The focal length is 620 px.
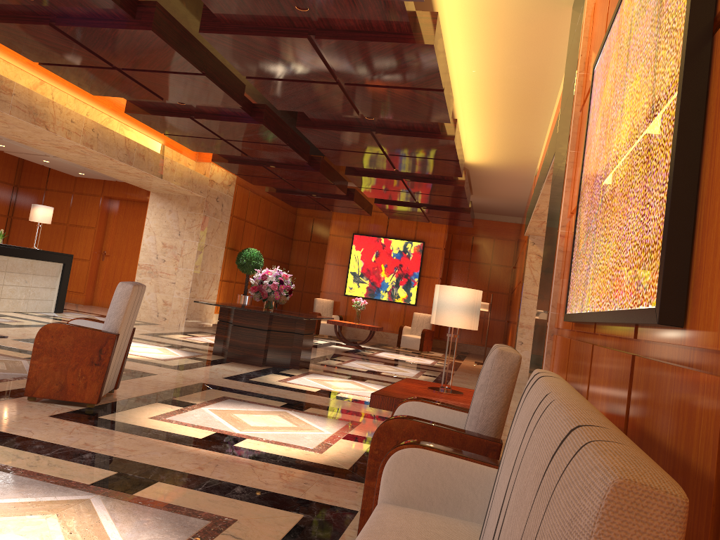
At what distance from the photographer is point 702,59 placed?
1500 mm

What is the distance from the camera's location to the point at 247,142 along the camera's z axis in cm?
985

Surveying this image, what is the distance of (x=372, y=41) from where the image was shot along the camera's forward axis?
17.5 feet

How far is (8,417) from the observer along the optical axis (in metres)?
4.07

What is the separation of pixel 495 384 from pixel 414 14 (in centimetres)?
356

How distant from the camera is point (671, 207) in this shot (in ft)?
4.84

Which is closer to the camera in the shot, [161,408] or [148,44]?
[161,408]

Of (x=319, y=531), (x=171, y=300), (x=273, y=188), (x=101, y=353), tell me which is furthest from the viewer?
(x=273, y=188)

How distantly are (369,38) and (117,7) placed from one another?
2.32m

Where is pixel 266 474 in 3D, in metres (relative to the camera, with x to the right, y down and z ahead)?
(-0.55, 1.34, 3.65)

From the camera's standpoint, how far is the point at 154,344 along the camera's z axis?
922 centimetres

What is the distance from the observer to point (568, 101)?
506 cm

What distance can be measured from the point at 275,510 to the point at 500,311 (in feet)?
52.2

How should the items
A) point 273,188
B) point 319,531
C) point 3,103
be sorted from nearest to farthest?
point 319,531 → point 3,103 → point 273,188

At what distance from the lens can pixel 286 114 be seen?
1113 centimetres

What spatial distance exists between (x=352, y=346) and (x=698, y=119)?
499 inches

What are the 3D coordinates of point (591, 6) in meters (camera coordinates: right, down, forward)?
(1.74, -1.79, 4.68)

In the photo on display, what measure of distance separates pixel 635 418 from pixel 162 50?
19.1 ft

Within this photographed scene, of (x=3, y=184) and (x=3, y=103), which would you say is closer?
(x=3, y=103)

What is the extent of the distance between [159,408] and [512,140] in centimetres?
785

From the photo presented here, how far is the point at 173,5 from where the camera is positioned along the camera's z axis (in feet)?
23.9

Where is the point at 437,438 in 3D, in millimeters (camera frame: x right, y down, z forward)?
(339, 844, 2719)

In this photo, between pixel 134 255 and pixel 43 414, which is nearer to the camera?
pixel 43 414
